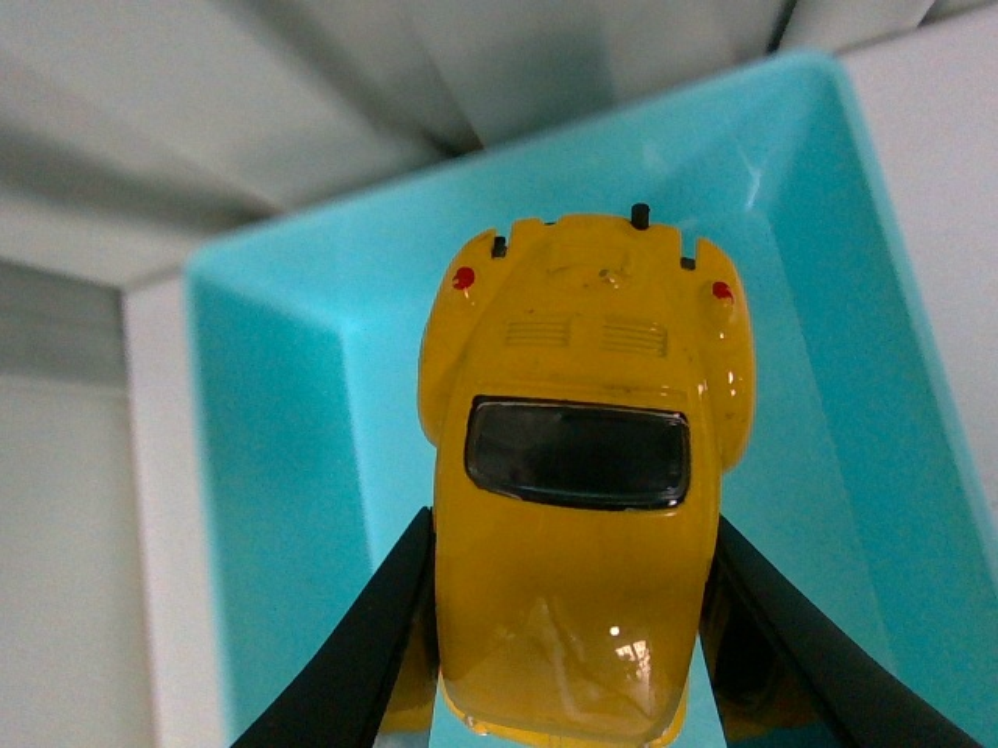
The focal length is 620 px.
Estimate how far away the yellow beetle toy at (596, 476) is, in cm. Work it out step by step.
Actual size ≈ 3.5 cm
Endpoints: (434, 476), (721, 476)
Apparent size = 721 - 434 = 287 px
Distance from the camera = focal length * actual size / apparent size = 620 * 3.5 / 287 = 7.6 cm
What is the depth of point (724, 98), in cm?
19.4
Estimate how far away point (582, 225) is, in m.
0.087
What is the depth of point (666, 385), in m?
0.074
